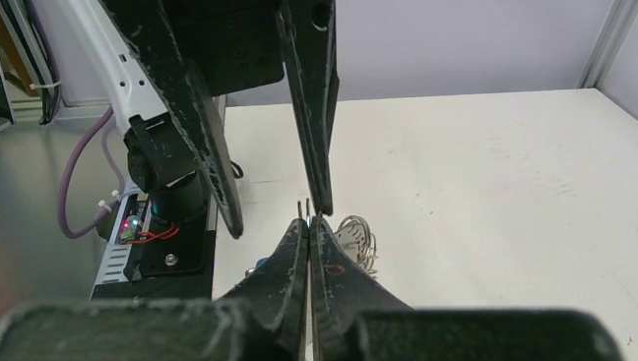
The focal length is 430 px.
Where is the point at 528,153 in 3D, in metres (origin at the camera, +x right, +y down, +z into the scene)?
(0.320, -0.041, 0.652)

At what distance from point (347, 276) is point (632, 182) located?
67.3 centimetres

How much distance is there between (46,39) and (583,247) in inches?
32.59

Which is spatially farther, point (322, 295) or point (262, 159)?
point (262, 159)

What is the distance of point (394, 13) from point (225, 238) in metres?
0.499

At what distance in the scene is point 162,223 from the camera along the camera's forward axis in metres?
0.521

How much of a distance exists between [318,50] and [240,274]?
362mm

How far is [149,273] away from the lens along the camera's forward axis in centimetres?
46.4

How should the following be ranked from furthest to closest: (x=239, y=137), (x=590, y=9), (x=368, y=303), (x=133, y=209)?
1. (x=590, y=9)
2. (x=239, y=137)
3. (x=133, y=209)
4. (x=368, y=303)

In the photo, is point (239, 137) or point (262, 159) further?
point (239, 137)

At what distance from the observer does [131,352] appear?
31mm

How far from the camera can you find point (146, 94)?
0.426m

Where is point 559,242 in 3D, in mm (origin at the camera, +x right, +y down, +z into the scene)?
(290, 75, 513)

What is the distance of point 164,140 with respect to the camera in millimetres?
436

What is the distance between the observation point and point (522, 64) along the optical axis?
85.0 cm

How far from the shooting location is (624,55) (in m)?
0.786

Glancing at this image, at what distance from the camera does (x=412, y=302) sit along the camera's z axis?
44.5 cm

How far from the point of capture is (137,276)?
46.6 cm

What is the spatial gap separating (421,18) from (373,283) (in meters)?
0.761

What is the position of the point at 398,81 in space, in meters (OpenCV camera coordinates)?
(0.156, -0.197, 0.841)

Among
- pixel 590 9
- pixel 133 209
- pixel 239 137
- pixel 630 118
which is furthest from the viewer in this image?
pixel 590 9

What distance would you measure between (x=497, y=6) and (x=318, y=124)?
2.420ft

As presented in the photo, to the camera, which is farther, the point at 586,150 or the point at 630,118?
the point at 630,118
